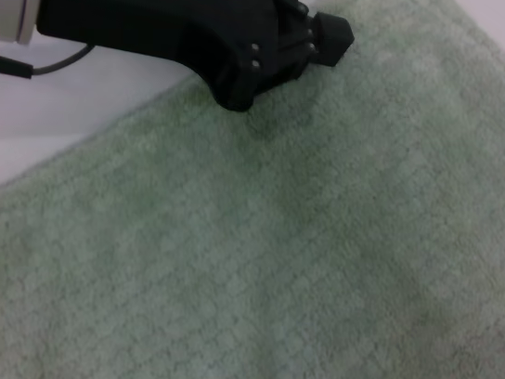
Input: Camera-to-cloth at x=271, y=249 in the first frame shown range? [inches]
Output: Approximately 9.7 inches.
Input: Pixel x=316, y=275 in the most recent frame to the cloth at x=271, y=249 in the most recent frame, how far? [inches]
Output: My estimate is 0.9 inches.
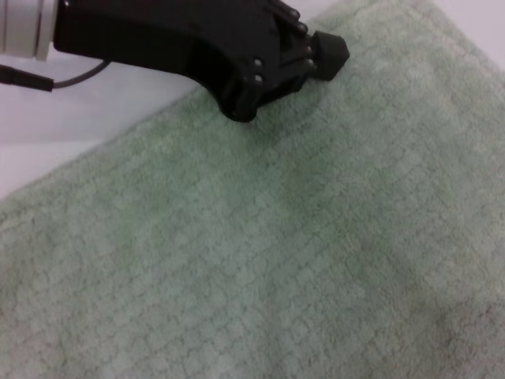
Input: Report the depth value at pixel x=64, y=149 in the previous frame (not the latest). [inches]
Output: Somewhere near 10.7 inches.
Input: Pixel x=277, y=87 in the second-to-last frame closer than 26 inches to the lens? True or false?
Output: true
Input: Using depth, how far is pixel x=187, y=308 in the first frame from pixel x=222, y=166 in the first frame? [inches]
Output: Just about 2.7 inches.
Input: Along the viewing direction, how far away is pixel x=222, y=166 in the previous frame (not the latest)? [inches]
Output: Roughly 10.4 inches.
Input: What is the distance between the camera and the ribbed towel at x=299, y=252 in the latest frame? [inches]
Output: It's roughly 8.8 inches from the lens.
